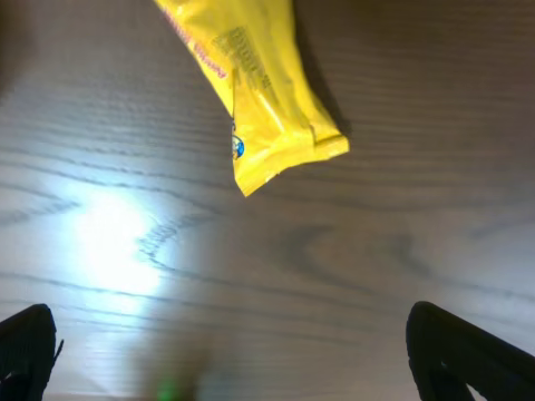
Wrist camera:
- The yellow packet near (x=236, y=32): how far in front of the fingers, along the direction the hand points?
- Around 10.9 cm
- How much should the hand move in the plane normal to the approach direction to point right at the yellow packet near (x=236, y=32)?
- Right 0.5 cm / up 7.2 cm
